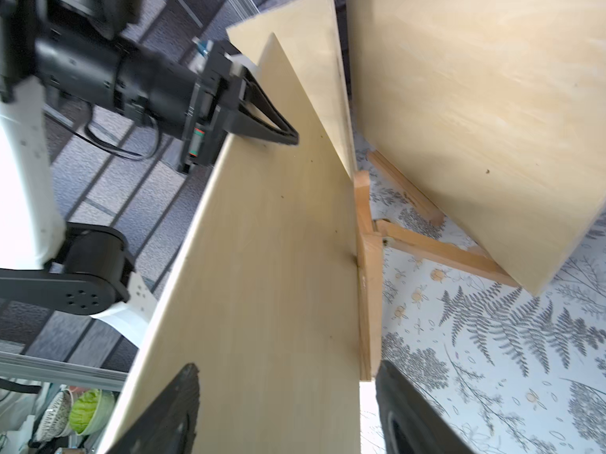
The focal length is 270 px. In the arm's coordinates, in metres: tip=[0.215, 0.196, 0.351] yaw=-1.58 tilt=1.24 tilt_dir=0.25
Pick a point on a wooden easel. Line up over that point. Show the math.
Wooden easel: at (379, 234)
Spot straight below the gripper: (463, 436)
Offset right in the picture ≈ 0.022 m (measured in the arm's xy plane; from this camera angle, the point appears left of the landing spot)
Offset up in the picture ≈ 0.111 m
Picture right, in the arm's axes = (cos(yaw), sin(yaw)) = (cos(-1.58), sin(-1.58)) = (-0.009, -1.000)
Picture up, in the arm's axes = (-sin(yaw), cos(yaw)) = (1.000, -0.009)
Move = offset right × picture right + offset up × picture up = 0.022 × (-0.009, -1.000) + 0.111 × (1.000, -0.009) = (0.111, -0.023) m
Target = tip + move = (0.215, 0.196) + (0.111, -0.023) = (0.326, 0.173) m
Length of the move = √(0.111² + (-0.023)²) = 0.113 m
Already lined up (within 0.02 m)? 0.113 ≥ 0.02, so no
